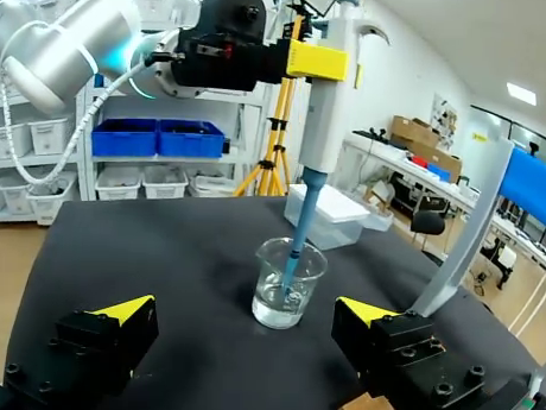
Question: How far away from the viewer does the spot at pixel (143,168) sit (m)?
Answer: approximately 1.697 meters

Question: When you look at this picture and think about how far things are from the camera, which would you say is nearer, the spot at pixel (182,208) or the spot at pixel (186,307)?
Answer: the spot at pixel (186,307)

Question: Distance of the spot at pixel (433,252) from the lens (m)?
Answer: approximately 1.951 meters

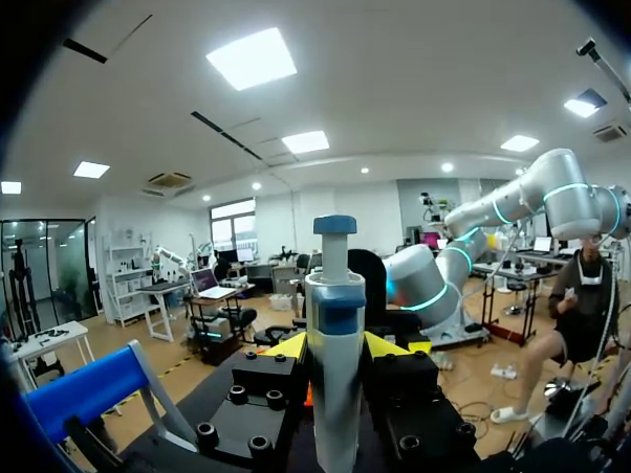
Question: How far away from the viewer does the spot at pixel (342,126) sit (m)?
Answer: approximately 2.699 meters

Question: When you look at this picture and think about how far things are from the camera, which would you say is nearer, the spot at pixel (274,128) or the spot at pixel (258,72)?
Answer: the spot at pixel (258,72)

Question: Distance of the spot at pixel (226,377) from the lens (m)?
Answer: approximately 0.570 meters

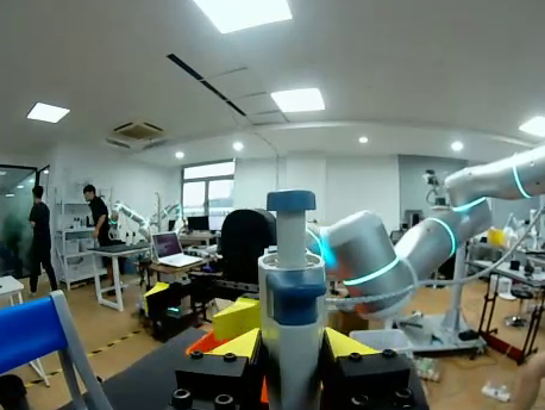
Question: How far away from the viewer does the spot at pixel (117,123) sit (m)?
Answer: approximately 3.241 meters

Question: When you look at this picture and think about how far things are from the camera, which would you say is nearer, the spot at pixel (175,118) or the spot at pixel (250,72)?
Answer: the spot at pixel (250,72)

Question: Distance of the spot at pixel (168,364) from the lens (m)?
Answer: approximately 0.505 meters

